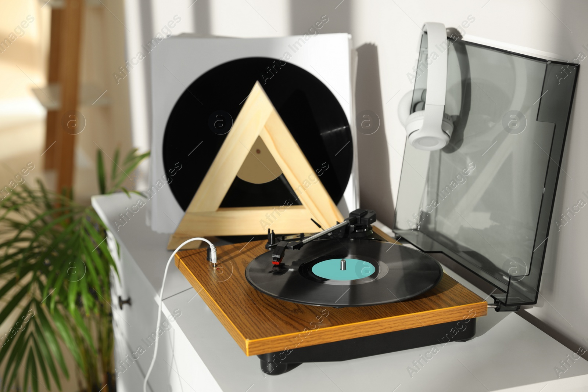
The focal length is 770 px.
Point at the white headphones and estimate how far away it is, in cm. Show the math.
Position in the image: (433, 98)
Opposite edges: (424, 148), (438, 23)
Size in the image = sqrt((438 - 424)^2 + (148 - 23)^2) = 126 px
Real size: about 19.2 cm
Distance from the camera = focal length * real size / size in the image = 770 * 19.2 / 126 = 117.3 cm
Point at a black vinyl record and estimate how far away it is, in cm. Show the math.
Position in the image: (367, 274)
Opposite edges: (245, 276), (441, 272)
Size in the image = sqrt((441 - 245)^2 + (276 - 272)^2) = 196 px
Real size: about 26.7 cm
Distance from the camera = focal length * real size / size in the image = 770 * 26.7 / 196 = 104.9 cm
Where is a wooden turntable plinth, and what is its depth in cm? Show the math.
Position in the image: (309, 321)
Opposite edges: (196, 291), (483, 314)
Size in the image = sqrt((483 - 196)^2 + (314 - 291)^2) = 288 px
Real size: about 37.5 cm
Distance from the camera = focal length * real size / size in the image = 770 * 37.5 / 288 = 100.3 cm
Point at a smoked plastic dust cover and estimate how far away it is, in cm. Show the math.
Position in the image: (490, 165)
Opposite edges: (493, 295), (502, 50)
Size in the image = sqrt((502 - 493)^2 + (295 - 50)^2) = 245 px
Real size: about 35.8 cm
Distance from the camera = focal length * real size / size in the image = 770 * 35.8 / 245 = 112.5 cm
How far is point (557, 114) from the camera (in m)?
1.038
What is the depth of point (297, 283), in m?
1.024
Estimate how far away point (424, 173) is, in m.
1.303
